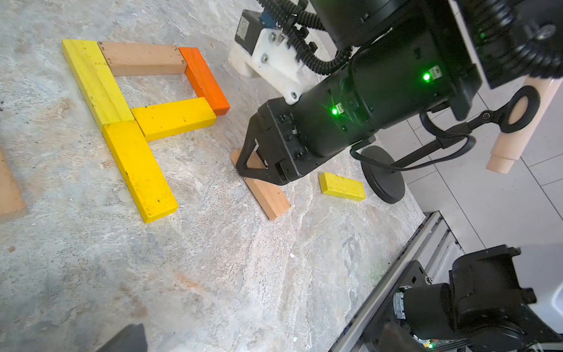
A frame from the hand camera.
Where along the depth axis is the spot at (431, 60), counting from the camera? About 16.4 centimetres from the camera.
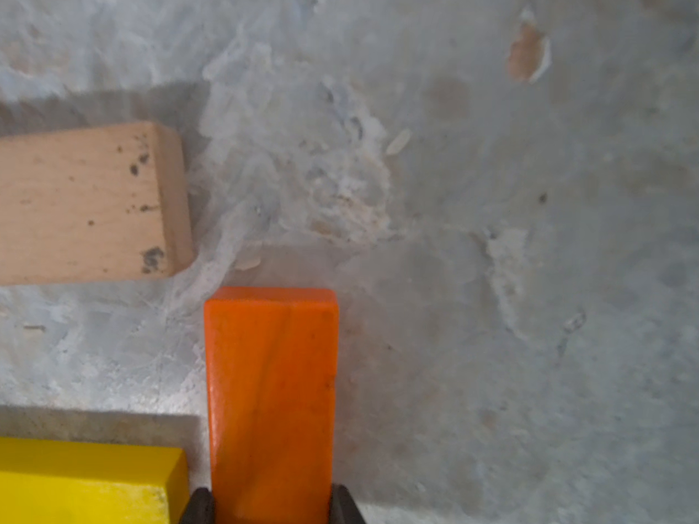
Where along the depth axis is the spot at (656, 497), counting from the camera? About 10.9 centimetres from the camera.
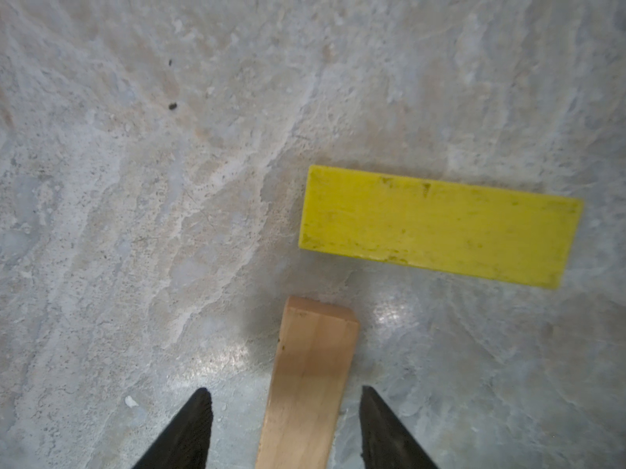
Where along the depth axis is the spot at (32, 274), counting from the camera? About 11.7 centimetres from the camera.
